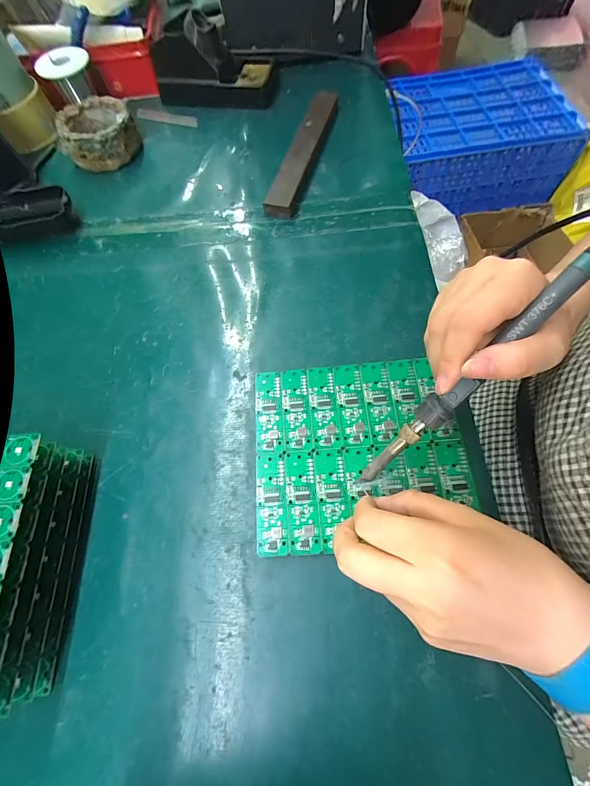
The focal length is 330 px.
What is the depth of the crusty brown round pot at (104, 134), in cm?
41.1
